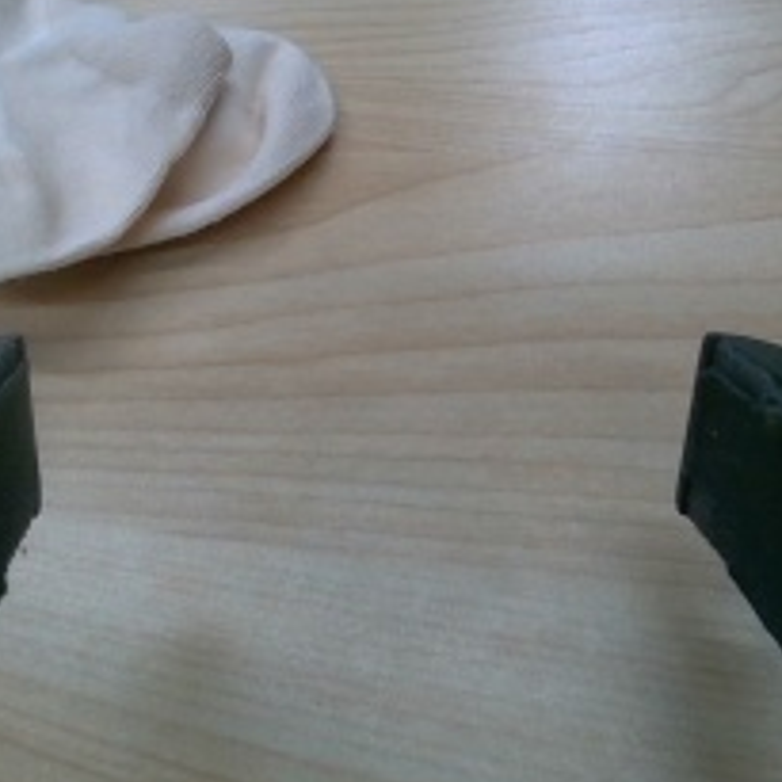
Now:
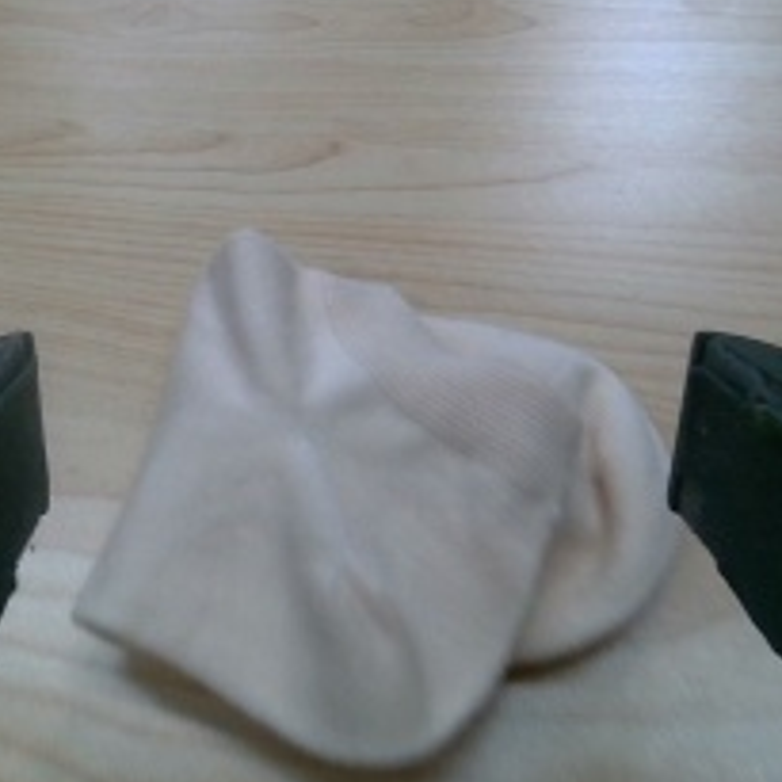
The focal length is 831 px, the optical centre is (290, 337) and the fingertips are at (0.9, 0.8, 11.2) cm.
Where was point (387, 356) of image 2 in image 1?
[83, 31]
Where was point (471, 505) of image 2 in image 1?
[129, 117]
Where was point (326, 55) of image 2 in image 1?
out of view
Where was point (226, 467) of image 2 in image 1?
out of view
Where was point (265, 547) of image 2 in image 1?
out of view
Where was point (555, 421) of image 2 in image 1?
[204, 43]
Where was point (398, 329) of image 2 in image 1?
[104, 20]
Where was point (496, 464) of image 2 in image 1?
[150, 81]
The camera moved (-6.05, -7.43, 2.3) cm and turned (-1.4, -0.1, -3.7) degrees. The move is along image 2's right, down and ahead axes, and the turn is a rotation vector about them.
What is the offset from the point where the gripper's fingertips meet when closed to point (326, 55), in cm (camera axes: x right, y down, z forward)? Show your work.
Same point in image 1: out of view, so can't triangulate
Depth ≈ 24.9 cm
Right of the camera = (x − centre x) × depth / focal length = (326 − 290) × 24.9 / 831 = 1.1 cm
Down from the camera = (y − centre y) × depth / focal length = (55 − 337) × 24.9 / 831 = -8.4 cm
Offset = (right, down, depth) − fingertips = (1.1, -8.4, 24.9) − (0.9, 0.8, 11.2) = (0.2, -9.2, 13.7) cm
Between the fingers? no
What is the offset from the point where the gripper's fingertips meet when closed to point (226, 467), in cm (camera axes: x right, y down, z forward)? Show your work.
Same point in image 1: out of view, so can't triangulate
Depth ≈ 17.0 cm
Right of the camera = (x − centre x) × depth / focal length = (226 − 290) × 17.0 / 831 = -1.3 cm
Down from the camera = (y − centre y) × depth / focal length = (467 − 337) × 17.0 / 831 = 2.7 cm
Offset = (right, down, depth) − fingertips = (-1.3, 2.7, 17.0) − (0.9, 0.8, 11.2) = (-2.2, 1.9, 5.8) cm
Between the fingers? no
